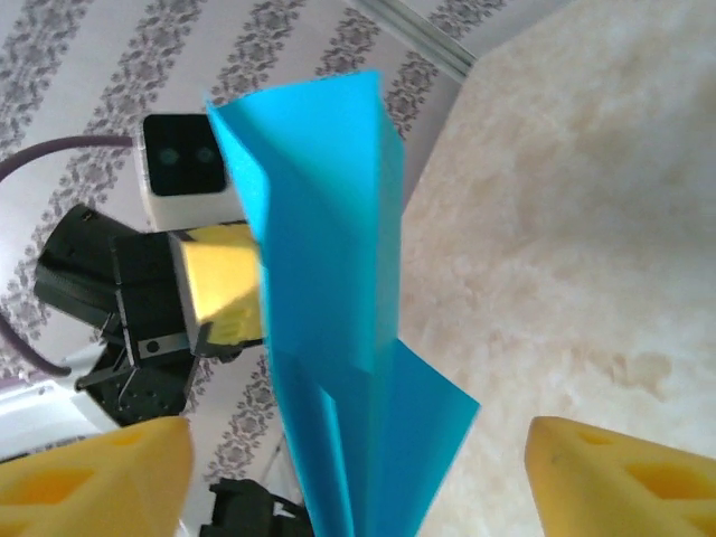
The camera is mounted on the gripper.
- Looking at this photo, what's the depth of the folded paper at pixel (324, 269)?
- That's 14 cm.
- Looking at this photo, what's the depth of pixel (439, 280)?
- That's 56 cm.
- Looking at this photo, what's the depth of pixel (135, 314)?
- That's 22 cm.
